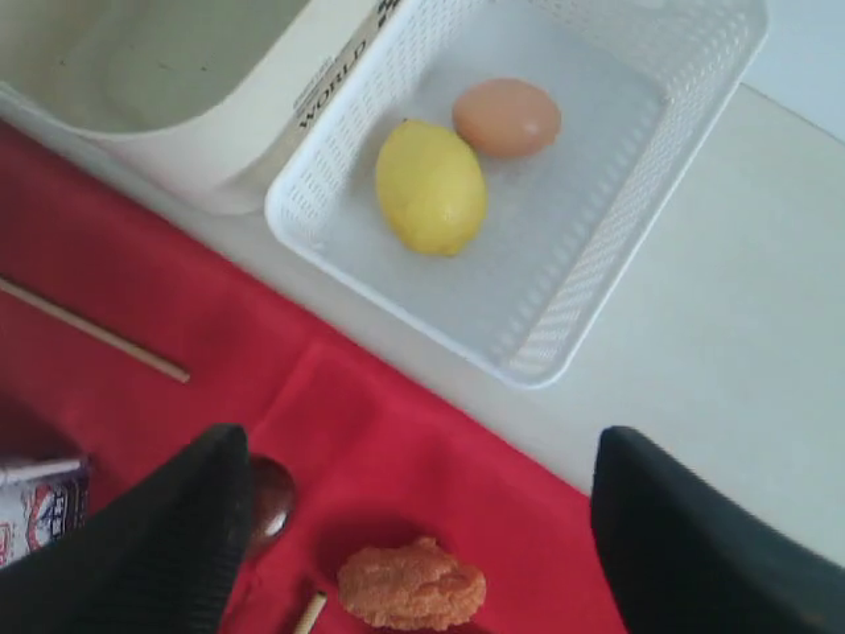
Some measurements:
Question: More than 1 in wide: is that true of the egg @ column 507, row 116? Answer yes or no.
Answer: yes

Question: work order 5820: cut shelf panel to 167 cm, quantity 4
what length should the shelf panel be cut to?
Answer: 167 cm

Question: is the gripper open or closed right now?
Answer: it's open, with a wide gap between the fingers.

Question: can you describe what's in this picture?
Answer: a view from above of a white table and a red cloth, with a white basket holding a lemon and a brown egg, a white container beside it, and a piece of fried-looking food and a few other items on the cloth between two dark gripper fingers.

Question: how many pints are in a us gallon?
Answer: there are 8 pints in a us gallon.

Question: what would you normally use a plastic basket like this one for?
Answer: holding and sorting small items

